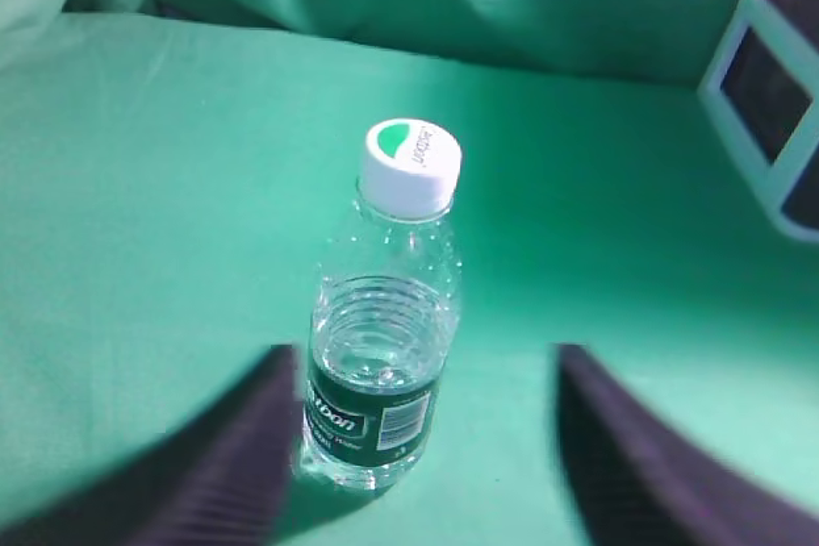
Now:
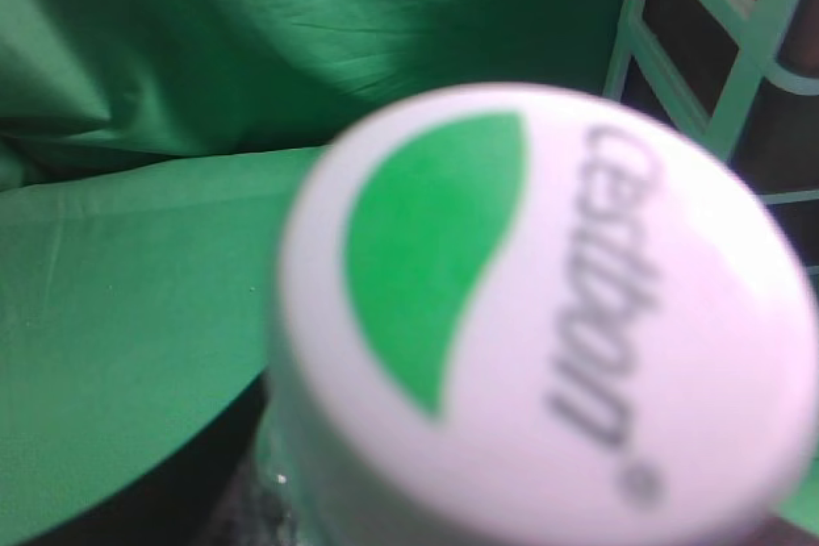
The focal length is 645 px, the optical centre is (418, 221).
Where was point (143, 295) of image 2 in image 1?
[234, 115]
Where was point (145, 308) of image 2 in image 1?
[233, 124]
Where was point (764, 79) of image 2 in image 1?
out of view
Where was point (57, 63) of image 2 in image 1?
out of view
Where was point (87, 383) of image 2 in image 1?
[166, 162]
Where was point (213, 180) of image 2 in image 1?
[317, 54]
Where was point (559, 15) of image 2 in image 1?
out of view
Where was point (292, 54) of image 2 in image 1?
out of view
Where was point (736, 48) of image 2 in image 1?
out of view
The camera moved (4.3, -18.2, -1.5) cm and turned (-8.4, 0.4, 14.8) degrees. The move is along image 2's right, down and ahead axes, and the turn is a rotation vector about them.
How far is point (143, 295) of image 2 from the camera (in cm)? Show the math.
Same point in image 1: (234, 115)
Lens distortion: small
Without the rotation = (234, 115) rotated by (8.4, -0.4, -14.8) degrees = (189, 69)
Parallax in y = 69 − 295 = -226 px
Pixels from centre = 69 − 221 = -152 px
Depth = (focal length × move down − pixels from centre × move ahead) / parallax = (645 × (-18.2) − (-152) × (-1.5)) / (-226) = (-11739 − 228) / (-226) = -11967 / (-226) = 53.0 cm
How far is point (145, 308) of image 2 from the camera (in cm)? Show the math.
Same point in image 1: (233, 124)
Lens distortion: small
Without the rotation = (233, 124) rotated by (8.4, -0.4, -14.8) degrees = (191, 79)
Parallax in y = 79 − 308 = -229 px
Pixels from centre = 79 − 221 = -142 px
Depth = (focal length × move down − pixels from centre × move ahead) / parallax = (645 × (-18.2) − (-142) × (-1.5)) / (-229) = (-11739 − 213) / (-229) = -11952 / (-229) = 52.2 cm
